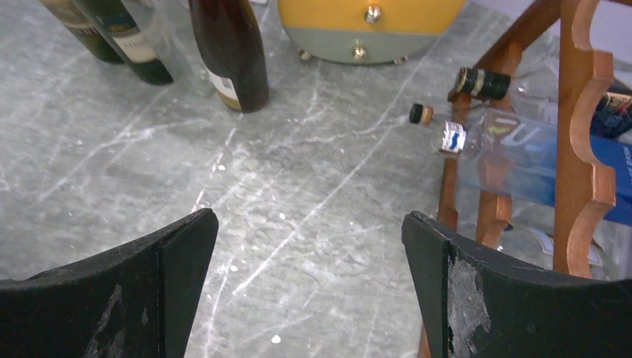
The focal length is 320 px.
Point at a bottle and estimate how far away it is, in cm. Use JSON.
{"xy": [226, 33], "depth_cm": 32.7}
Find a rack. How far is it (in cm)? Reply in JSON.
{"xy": [584, 183], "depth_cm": 22.6}
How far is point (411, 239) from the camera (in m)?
0.14
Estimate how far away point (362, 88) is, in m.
0.52
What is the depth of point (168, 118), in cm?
47.8
